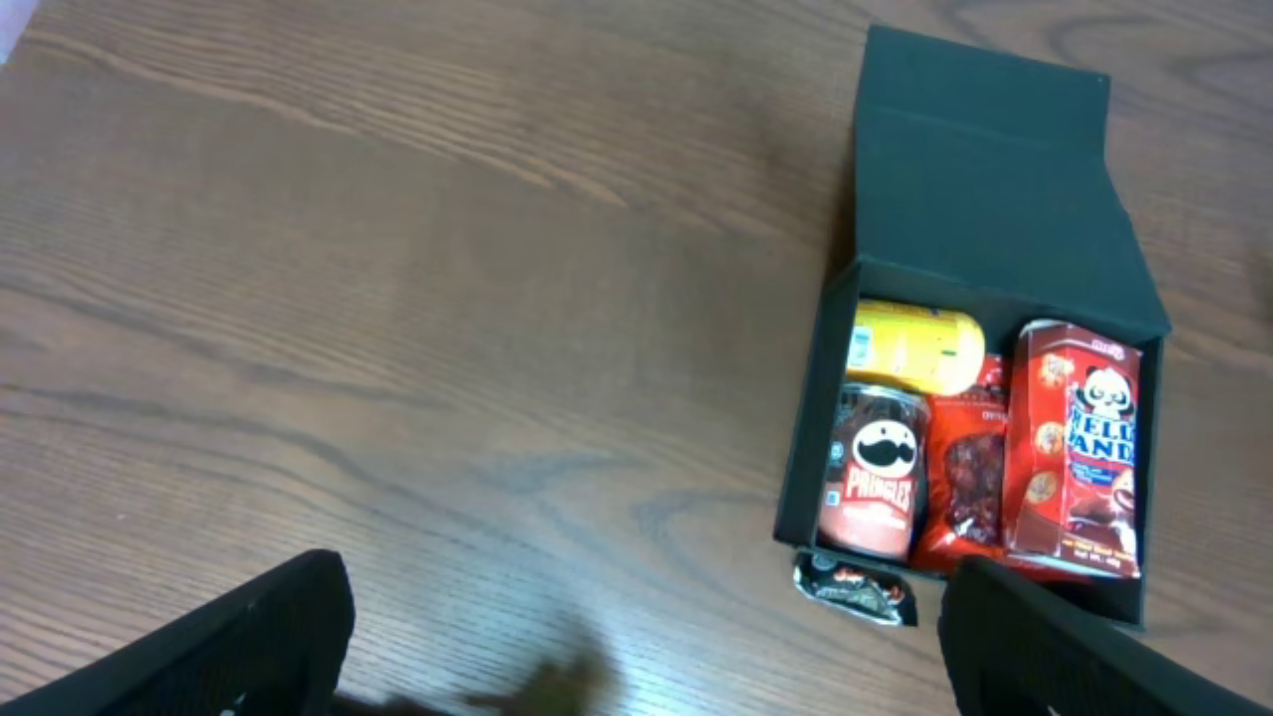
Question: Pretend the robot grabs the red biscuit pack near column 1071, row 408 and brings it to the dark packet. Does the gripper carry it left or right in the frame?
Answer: Left.

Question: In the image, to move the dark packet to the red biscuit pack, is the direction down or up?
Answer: Up.

